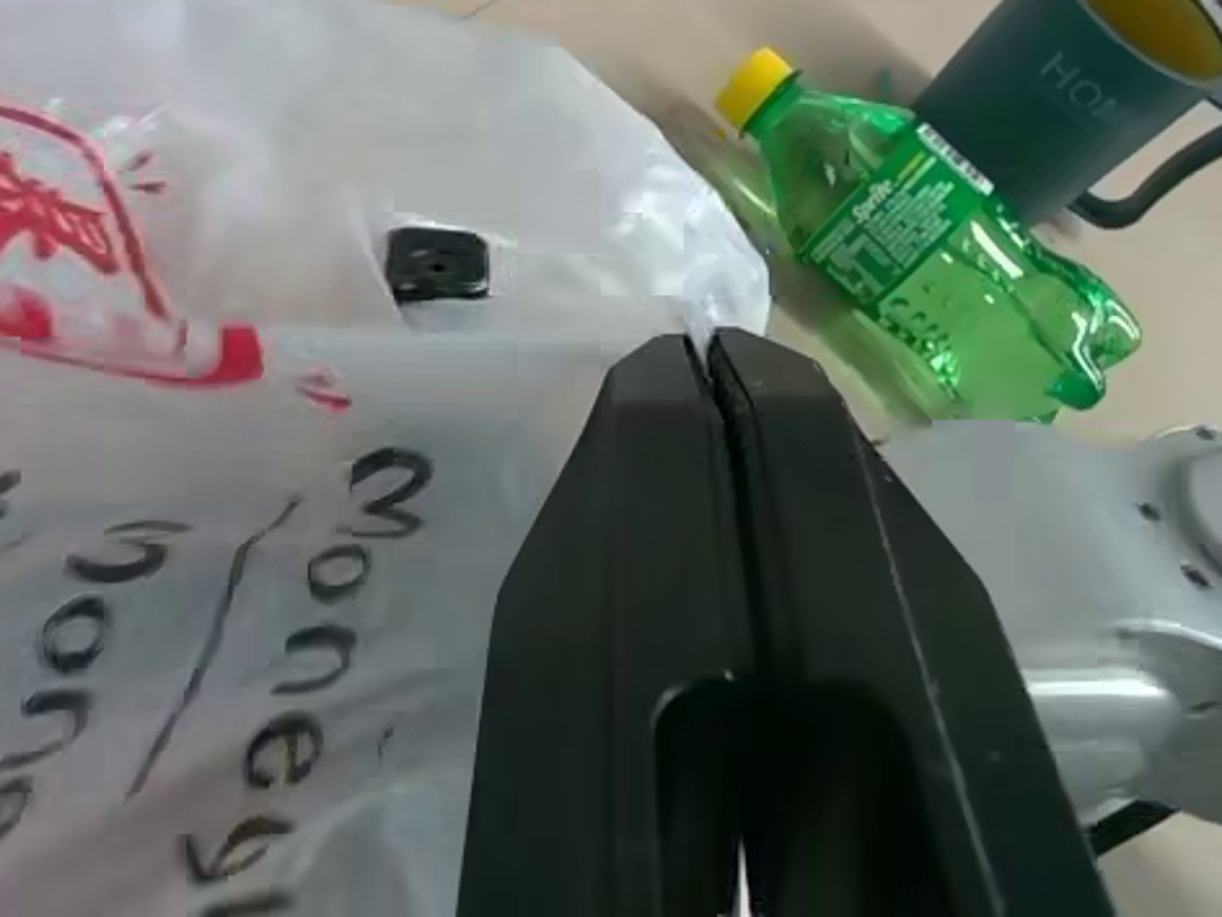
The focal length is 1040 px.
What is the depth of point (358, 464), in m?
0.106
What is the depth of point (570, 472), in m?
0.076
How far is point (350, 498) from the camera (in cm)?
10.4
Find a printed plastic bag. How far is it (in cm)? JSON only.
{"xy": [45, 711], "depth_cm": 9.5}
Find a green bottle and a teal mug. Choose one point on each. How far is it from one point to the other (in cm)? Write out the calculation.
Green bottle: at (1000, 332), depth ≈ 31.6 cm
Teal mug: at (1099, 50), depth ≈ 33.1 cm
Gap in the image plane ≈ 9.8 cm
Depth gap = 33.1 − 31.6 = 1.5 cm
Total distance = √(gap in the image plane² + depth gap²) = √(9.8² + 1.5²) = 9.9 cm
